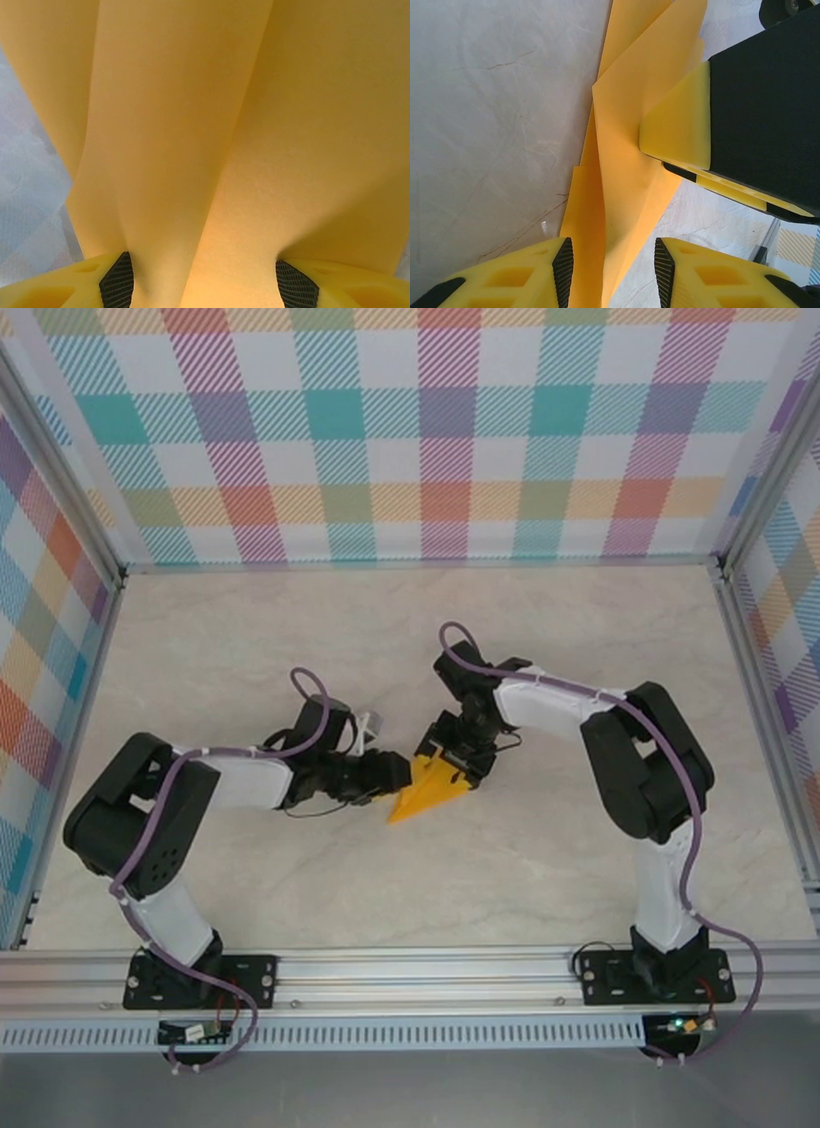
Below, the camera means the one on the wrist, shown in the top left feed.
Query: Report the horizontal and vertical correction that brings the gripper in line with the paper at column 215, row 108. (in m)
Result: 0.001 meters to the right; 0.054 meters up
